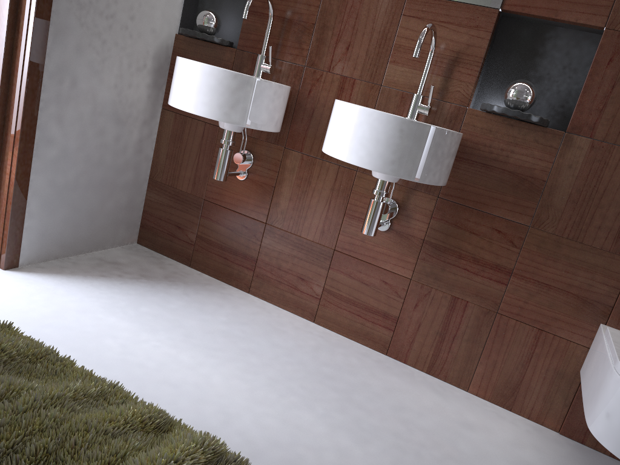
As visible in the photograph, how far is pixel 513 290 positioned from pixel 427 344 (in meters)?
0.37

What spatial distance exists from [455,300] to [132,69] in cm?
152

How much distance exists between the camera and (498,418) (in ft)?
5.93

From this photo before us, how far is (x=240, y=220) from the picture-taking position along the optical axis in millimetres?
2246

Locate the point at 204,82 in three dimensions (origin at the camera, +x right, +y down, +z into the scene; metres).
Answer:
(-0.34, -0.49, 1.75)

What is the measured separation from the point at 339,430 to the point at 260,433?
240 mm

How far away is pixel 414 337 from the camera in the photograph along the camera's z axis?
199 cm

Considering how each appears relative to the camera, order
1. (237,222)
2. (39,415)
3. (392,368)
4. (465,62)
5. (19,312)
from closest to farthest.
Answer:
(39,415)
(19,312)
(465,62)
(392,368)
(237,222)

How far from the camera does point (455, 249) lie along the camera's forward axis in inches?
74.2

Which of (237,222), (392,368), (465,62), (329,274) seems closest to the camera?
(465,62)

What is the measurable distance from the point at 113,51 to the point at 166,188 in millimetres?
622

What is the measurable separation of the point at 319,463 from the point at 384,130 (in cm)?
91

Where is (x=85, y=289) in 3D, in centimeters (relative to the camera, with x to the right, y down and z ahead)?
(-81, 21, 193)

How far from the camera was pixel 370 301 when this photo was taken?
204 cm

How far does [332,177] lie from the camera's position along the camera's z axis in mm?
2047

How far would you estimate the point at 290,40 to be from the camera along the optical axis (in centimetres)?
205

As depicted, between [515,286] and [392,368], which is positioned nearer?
[515,286]

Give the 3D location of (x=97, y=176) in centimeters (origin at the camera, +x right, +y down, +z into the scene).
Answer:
(-85, -22, 215)

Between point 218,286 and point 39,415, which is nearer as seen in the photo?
point 39,415

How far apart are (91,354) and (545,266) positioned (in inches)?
56.8

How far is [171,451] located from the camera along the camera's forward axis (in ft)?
1.71

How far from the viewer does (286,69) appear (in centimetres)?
207

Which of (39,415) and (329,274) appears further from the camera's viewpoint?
(329,274)
